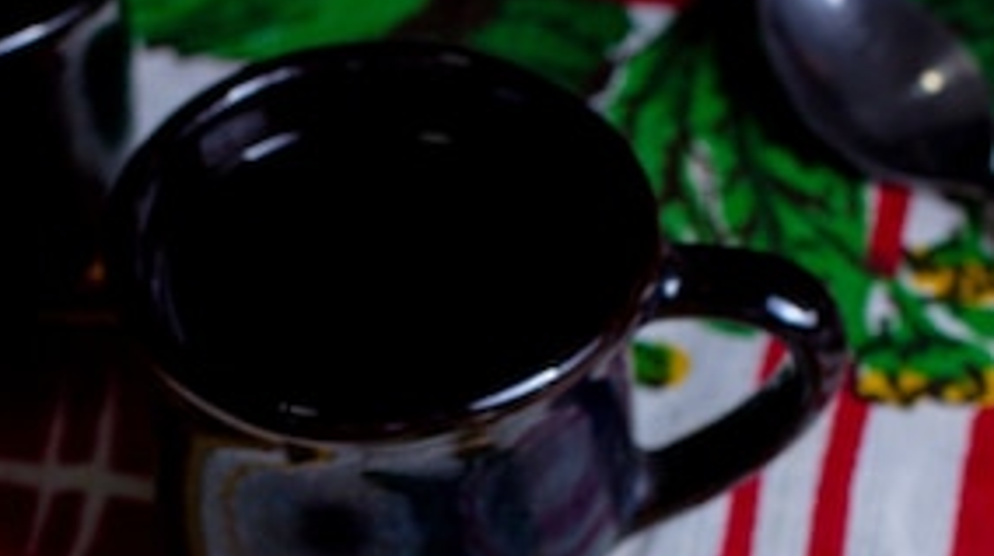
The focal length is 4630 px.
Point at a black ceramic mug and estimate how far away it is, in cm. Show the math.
Position in the image: (418, 354)
Edges: (110, 243), (754, 466)
Apparent size = √((754 − 110)² + (466 − 243)²) = 682 px
Physical size ≈ 7.8 cm
Distance from the camera = focal length × physical size ÷ apparent size = 4630 × 7.8 ÷ 682 = 53.0 cm
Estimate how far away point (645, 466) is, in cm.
54.5
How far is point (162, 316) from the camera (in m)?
0.52
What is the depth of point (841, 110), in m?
0.61
